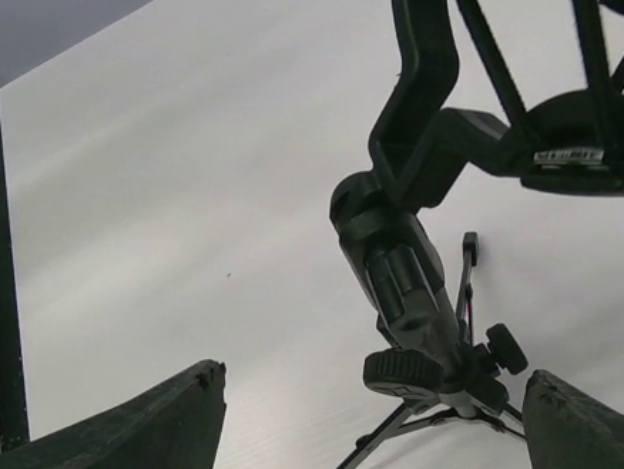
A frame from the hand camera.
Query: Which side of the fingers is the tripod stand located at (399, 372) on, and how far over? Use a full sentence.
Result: Taken left-right from the claw, the tripod stand located at (399, 372) is located 0.8 cm right.
